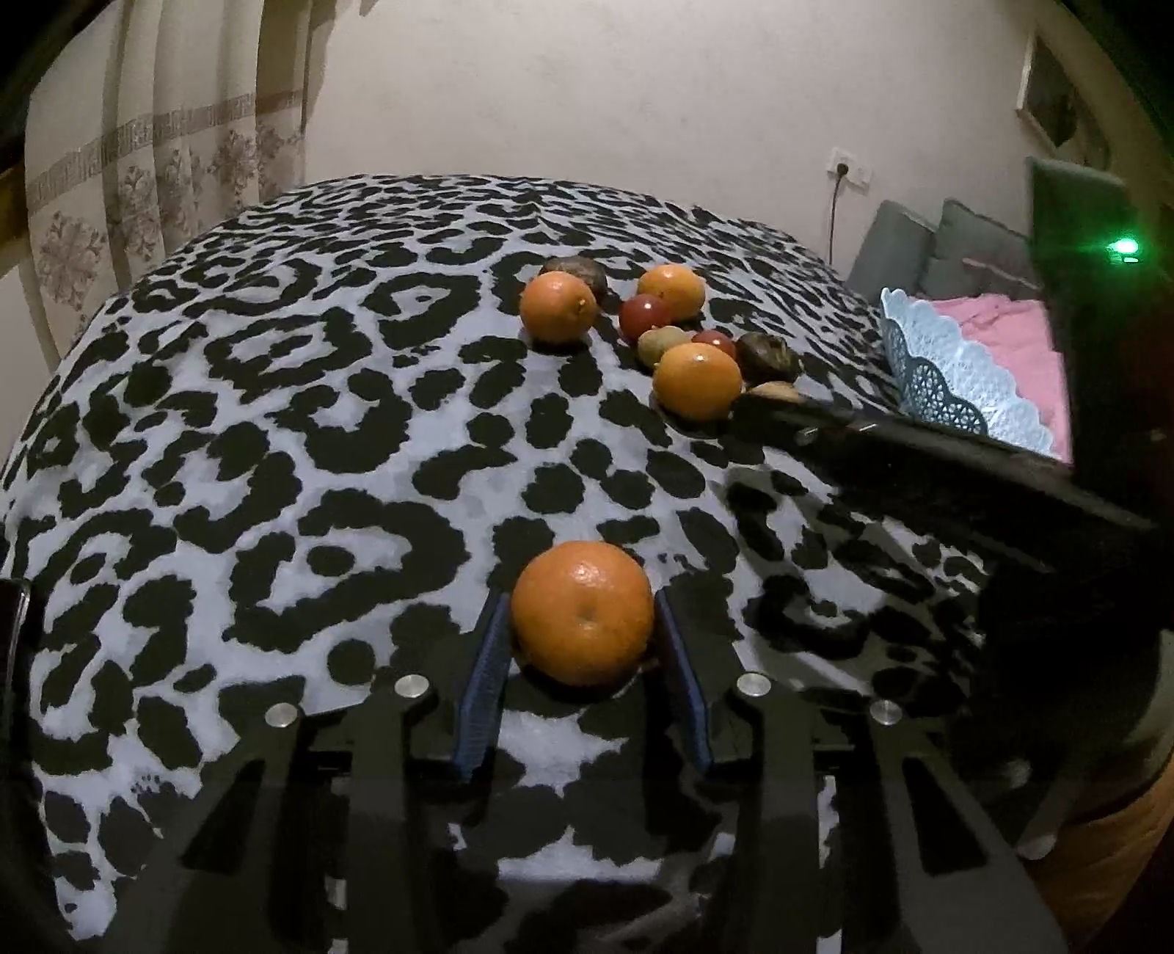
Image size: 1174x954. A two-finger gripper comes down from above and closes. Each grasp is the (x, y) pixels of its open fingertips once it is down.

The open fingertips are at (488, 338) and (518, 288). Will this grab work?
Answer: No

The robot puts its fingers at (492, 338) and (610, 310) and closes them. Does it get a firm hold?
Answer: Yes

